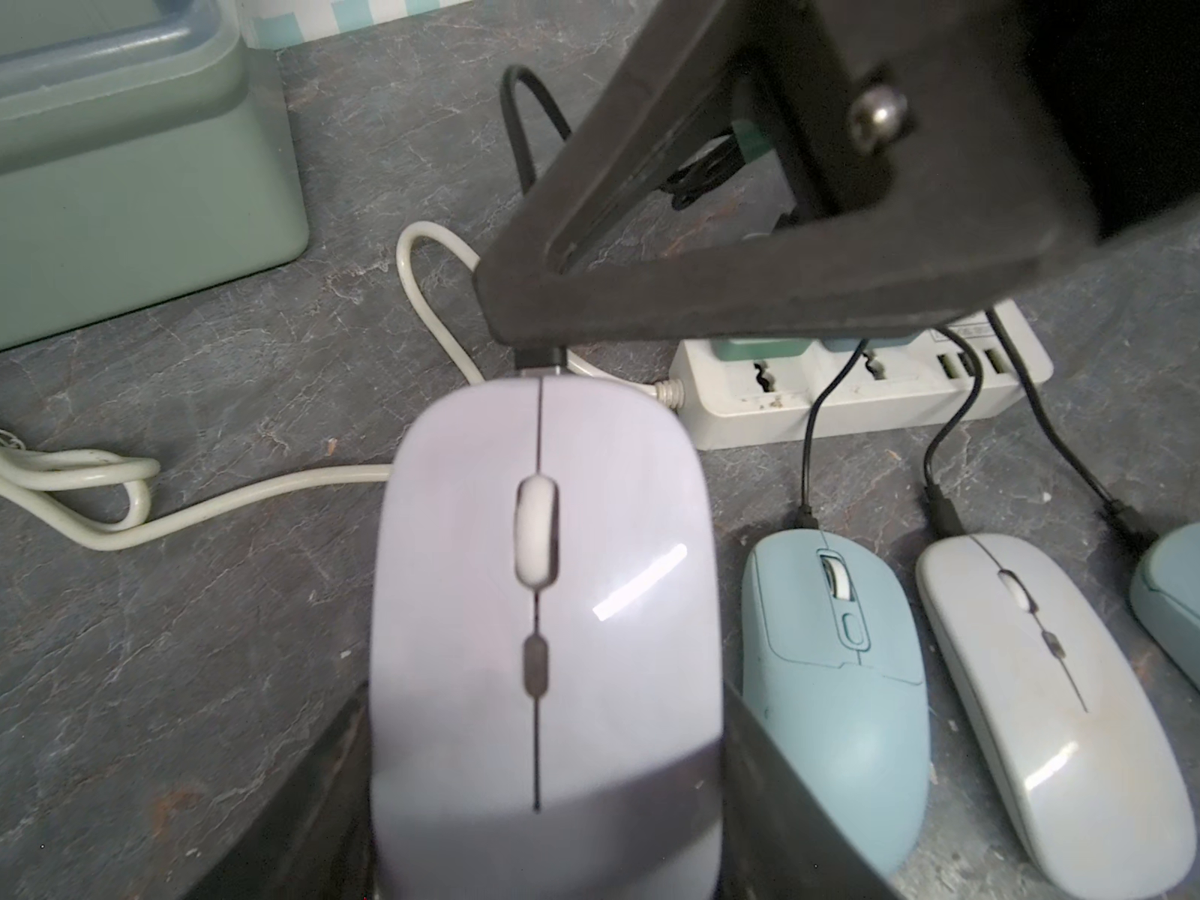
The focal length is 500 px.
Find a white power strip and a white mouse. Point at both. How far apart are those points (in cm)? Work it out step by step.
White power strip: pixel (747, 401), depth ≈ 21.5 cm
White mouse: pixel (547, 717), depth ≈ 7.4 cm
Difference across the image ≈ 10.1 cm
Depth difference = 21.5 - 7.4 = 14.1 cm
Straight-line distance = √(difference across the image² + depth difference²) = √(10.1² + 14.1²) = 17.3 cm
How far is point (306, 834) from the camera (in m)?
0.064
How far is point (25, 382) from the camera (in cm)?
25.8
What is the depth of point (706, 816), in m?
0.073
